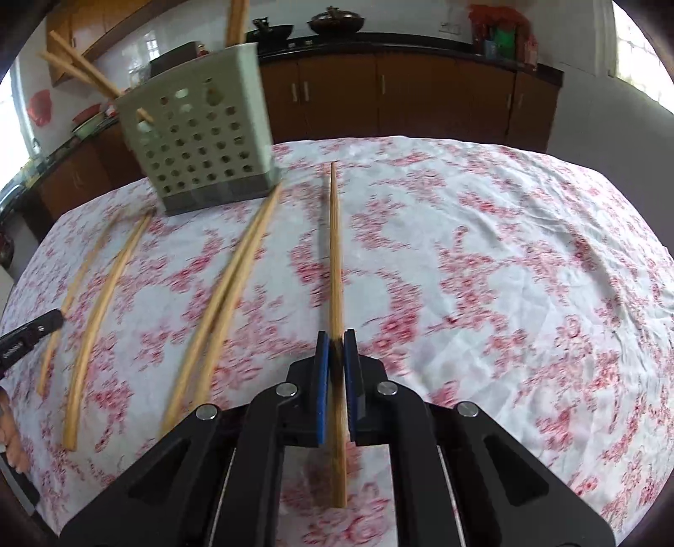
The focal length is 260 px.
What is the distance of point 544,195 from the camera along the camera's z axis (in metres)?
0.214

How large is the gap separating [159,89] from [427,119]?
136.2 centimetres

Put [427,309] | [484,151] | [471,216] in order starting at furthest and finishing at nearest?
[484,151]
[471,216]
[427,309]

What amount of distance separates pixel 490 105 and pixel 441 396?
5.094 feet

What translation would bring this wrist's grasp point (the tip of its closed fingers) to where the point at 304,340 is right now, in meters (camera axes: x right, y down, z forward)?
(-0.018, -0.001, 0.005)

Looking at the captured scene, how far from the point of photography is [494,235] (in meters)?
0.176

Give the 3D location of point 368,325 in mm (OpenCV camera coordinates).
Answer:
(17, 28, 137)

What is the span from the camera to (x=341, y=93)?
3.464ft

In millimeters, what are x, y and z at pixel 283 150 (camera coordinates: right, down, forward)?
(-65, -152, 293)

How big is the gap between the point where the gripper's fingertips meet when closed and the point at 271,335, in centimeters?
3.8

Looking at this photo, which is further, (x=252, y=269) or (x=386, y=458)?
(x=252, y=269)

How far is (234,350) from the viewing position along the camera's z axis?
0.132 metres

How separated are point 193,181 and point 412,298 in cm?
21.5

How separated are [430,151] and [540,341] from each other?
249mm

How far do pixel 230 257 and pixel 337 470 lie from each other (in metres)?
0.154

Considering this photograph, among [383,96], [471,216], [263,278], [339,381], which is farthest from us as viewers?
[383,96]

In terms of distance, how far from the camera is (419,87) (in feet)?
3.302

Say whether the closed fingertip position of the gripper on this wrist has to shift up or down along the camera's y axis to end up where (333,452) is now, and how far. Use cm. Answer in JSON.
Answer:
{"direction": "down", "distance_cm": 4.3}

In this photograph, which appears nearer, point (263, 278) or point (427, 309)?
point (427, 309)

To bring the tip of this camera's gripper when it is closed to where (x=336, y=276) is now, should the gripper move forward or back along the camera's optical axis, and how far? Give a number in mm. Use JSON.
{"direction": "forward", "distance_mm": 26}

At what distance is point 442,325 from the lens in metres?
0.132

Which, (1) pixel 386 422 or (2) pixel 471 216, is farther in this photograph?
(2) pixel 471 216

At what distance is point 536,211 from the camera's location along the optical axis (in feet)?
0.639

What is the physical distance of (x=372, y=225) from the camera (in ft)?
0.628

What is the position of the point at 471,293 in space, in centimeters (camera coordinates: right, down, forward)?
(8.2, 1.2, 14.3)

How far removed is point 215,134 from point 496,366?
0.255 m

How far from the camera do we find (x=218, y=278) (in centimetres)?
16.7
